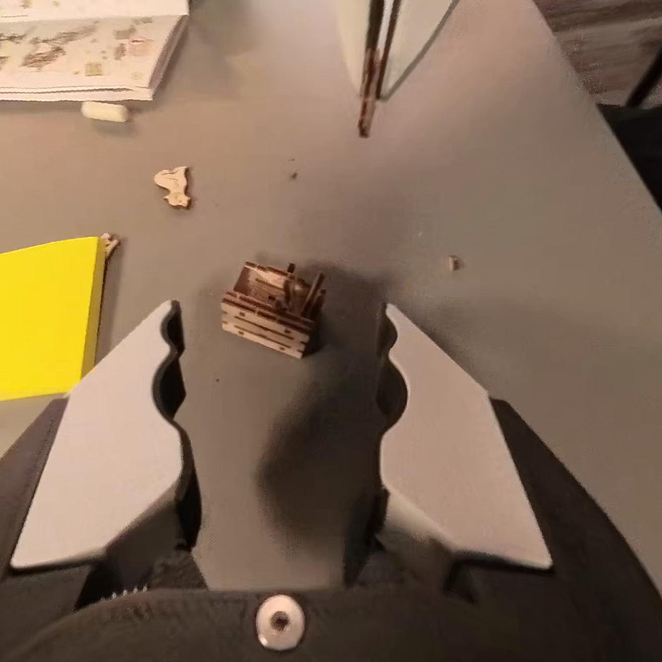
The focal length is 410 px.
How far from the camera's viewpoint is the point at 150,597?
0.159ft

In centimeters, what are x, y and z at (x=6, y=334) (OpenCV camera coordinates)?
(-15.0, 0.2, 16.9)

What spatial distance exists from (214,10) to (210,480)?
0.32m

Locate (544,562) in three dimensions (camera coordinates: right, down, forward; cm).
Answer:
(3.1, 3.5, 6.4)

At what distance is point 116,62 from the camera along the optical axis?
254 mm

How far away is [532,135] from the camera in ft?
0.74

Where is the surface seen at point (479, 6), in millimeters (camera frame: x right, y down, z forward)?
(89, -202, 277)

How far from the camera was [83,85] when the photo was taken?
0.806ft

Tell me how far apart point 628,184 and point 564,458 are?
5.36 inches

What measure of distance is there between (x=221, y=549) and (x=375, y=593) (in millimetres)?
105

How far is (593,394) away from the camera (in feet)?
0.54

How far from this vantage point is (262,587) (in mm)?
133

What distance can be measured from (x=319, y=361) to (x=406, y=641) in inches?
4.92

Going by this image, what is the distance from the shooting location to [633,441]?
0.509 ft

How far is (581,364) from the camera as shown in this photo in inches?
6.63

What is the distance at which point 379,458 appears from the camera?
3.10 inches
